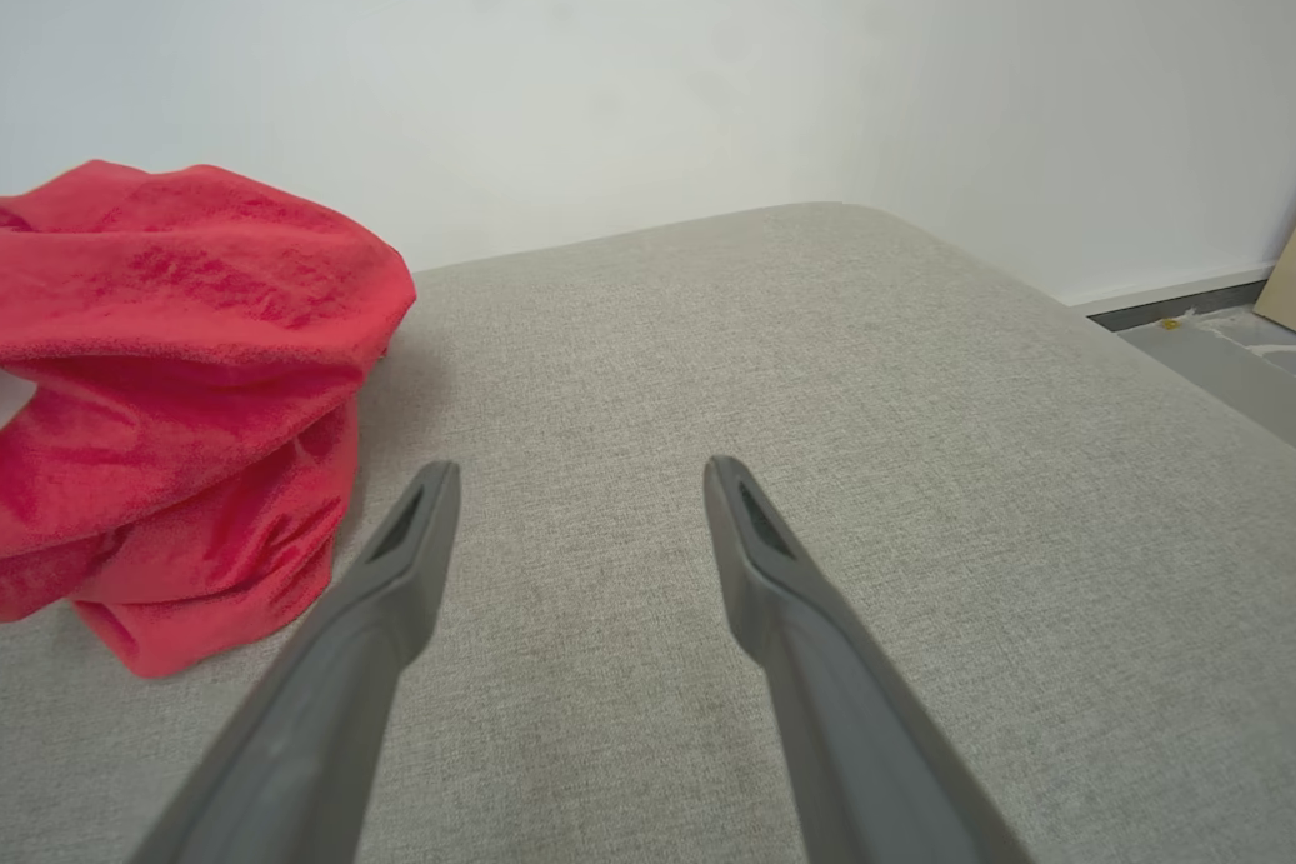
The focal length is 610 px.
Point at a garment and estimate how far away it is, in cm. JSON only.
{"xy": [139, 375], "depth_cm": 18.3}
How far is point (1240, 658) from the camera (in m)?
0.17
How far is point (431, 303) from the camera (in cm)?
39.9
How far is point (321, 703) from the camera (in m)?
0.07
